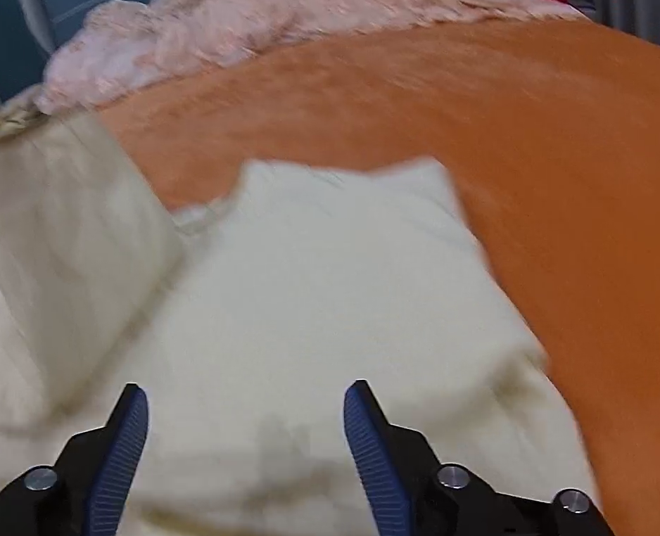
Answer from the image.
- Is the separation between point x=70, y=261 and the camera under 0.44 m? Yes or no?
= Yes
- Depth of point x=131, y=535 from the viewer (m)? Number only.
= 0.154
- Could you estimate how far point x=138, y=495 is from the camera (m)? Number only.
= 0.171
